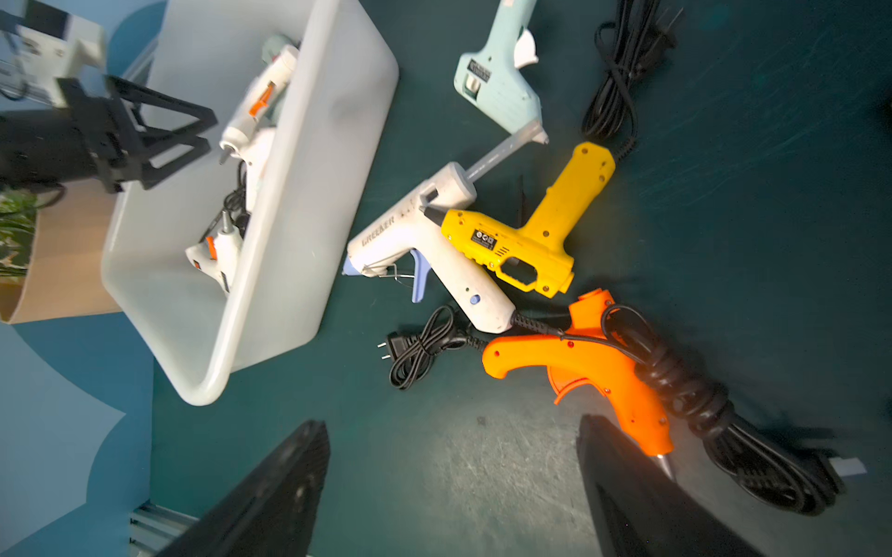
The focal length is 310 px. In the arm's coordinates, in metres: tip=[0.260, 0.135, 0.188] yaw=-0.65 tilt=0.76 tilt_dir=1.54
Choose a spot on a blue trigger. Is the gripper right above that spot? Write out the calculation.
Blue trigger: pixel (420, 274)
Where the gripper would land: (550, 363)
Offset right in the image ~ -0.118 m
Offset up in the image ~ 0.067 m
Image right, in the arm's axes = (cos(yaw), sin(yaw)) = (cos(-0.65), sin(-0.65)) = (0.796, -0.605)
Image up, in the arm's axes = (-sin(yaw), cos(yaw)) = (0.605, 0.796)
Move = offset right * image right + offset up * image up = -0.118 * (0.796, -0.605) + 0.067 * (0.605, 0.796) = (-0.053, 0.125) m
Target = tip + move = (0.260, 0.135) + (-0.053, 0.125) = (0.207, 0.260) m
Length of the move = sqrt((-0.053)**2 + 0.125**2) = 0.136 m
Lined up (within 0.02 m)? 0.136 >= 0.02, so no
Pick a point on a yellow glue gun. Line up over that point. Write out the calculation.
Yellow glue gun: pixel (531, 236)
Where the gripper would land: (550, 363)
Offset right in the image ~ -0.009 m
Offset up in the image ~ 0.090 m
Image right, in the arm's axes = (cos(yaw), sin(yaw)) = (cos(-0.65), sin(-0.65)) = (0.796, -0.605)
Image up, in the arm's axes = (-sin(yaw), cos(yaw)) = (0.605, 0.796)
Move = offset right * image right + offset up * image up = -0.009 * (0.796, -0.605) + 0.090 * (0.605, 0.796) = (0.047, 0.077) m
Target = tip + move = (0.260, 0.135) + (0.047, 0.077) = (0.307, 0.212) m
Length of the move = sqrt(0.047**2 + 0.077**2) = 0.090 m
Lined up before the move (within 0.02 m)? 0.090 >= 0.02, so no
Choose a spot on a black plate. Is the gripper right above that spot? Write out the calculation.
Black plate: pixel (483, 238)
Where the gripper would land: (550, 363)
Offset right in the image ~ -0.044 m
Offset up in the image ~ 0.090 m
Image right, in the arm's axes = (cos(yaw), sin(yaw)) = (cos(-0.65), sin(-0.65)) = (0.796, -0.605)
Image up, in the arm's axes = (-sin(yaw), cos(yaw)) = (0.605, 0.796)
Move = offset right * image right + offset up * image up = -0.044 * (0.796, -0.605) + 0.090 * (0.605, 0.796) = (0.019, 0.098) m
Target = tip + move = (0.260, 0.135) + (0.019, 0.098) = (0.279, 0.233) m
Length of the move = sqrt(0.019**2 + 0.098**2) = 0.100 m
Lined up (within 0.02 m)? 0.100 >= 0.02, so no
